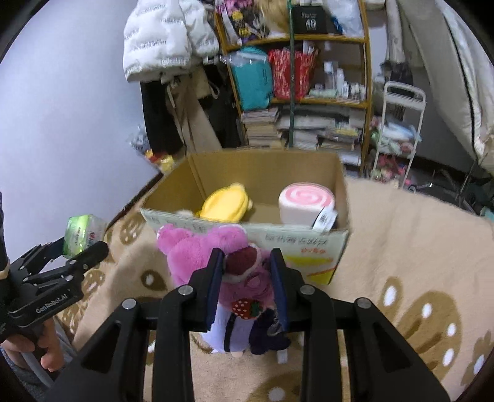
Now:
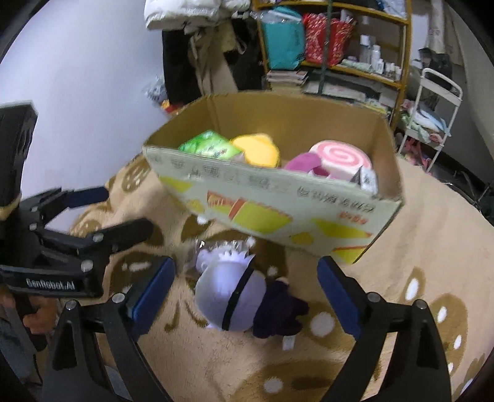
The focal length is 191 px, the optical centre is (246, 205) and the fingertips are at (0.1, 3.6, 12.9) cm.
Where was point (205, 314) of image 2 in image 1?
[209, 342]
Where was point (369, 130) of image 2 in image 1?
[330, 169]
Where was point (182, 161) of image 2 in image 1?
[176, 221]
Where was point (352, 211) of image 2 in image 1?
[310, 246]
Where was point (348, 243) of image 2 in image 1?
[317, 269]
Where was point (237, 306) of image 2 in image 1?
[233, 331]
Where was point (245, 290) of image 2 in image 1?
[238, 318]
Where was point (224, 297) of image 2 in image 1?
[222, 325]
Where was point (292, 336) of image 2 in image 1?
[284, 350]
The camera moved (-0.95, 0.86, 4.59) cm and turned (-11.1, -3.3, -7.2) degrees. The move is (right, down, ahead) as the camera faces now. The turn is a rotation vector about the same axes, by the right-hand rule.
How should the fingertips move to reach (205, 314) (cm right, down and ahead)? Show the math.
Same point in image 1: (209, 342)
Lens distortion: too large to triangulate
Depth by eye ≈ 15.4 cm
Right of the camera ≈ -3.7 cm
Down from the camera ≈ 10.1 cm
From the fingertips = (right, down, depth) - fingertips = (-3.7, 10.1, 15.4) - (0.1, 3.6, 12.9) = (-3.8, 6.5, 2.5) cm
Between the fingers? no
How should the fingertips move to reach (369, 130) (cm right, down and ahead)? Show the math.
Same point in image 1: (330, 169)
Lens distortion: too large to triangulate
Depth by eye ≈ 18.5 cm
Right of the camera ≈ 15.2 cm
Down from the camera ≈ -9.2 cm
From the fingertips = (right, down, depth) - fingertips = (15.2, -9.2, 18.5) - (0.1, 3.6, 12.9) = (15.1, -12.8, 5.6) cm
Between the fingers? no
